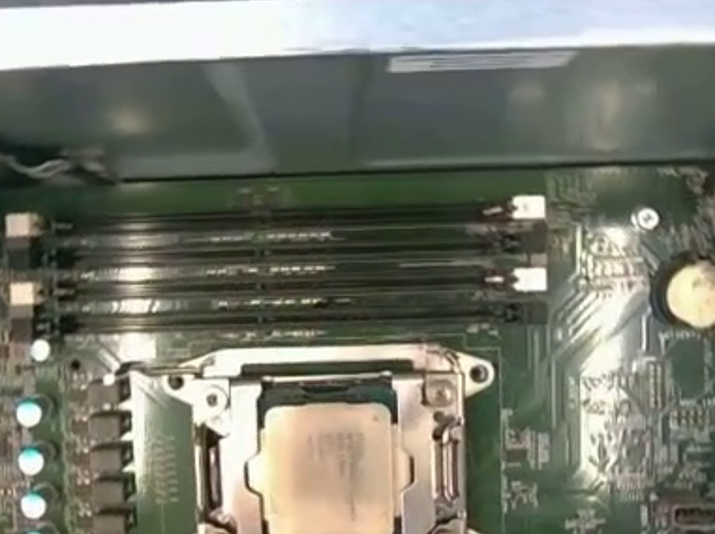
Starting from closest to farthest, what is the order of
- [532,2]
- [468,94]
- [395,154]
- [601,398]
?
[532,2], [468,94], [395,154], [601,398]

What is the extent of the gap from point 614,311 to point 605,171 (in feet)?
0.142

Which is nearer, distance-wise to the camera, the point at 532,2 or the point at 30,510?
the point at 532,2

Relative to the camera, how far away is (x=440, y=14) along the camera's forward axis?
84 mm

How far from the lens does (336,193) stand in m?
0.231

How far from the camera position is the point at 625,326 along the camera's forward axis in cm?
23.5

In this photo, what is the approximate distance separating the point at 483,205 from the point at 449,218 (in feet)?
0.035

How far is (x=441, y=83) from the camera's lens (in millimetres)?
140

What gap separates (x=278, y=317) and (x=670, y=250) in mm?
123

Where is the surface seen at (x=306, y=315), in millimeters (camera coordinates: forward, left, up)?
(230, 16, -15)

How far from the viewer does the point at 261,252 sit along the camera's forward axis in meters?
0.229

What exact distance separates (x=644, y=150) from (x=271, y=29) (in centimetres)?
15.8

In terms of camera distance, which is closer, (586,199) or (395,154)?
(395,154)

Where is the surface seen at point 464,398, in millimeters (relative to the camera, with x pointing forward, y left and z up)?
(229, -33, -40)

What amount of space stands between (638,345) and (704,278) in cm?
2.8

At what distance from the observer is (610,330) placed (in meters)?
0.235

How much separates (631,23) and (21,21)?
0.068 m

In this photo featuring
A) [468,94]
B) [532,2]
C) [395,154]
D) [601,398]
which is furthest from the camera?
[601,398]

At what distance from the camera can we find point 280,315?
22.9 centimetres

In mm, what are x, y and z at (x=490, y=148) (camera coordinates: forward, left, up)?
(204, -35, 31)

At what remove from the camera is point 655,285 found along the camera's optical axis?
235mm

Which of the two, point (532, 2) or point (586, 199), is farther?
point (586, 199)

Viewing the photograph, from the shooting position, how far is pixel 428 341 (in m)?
0.231
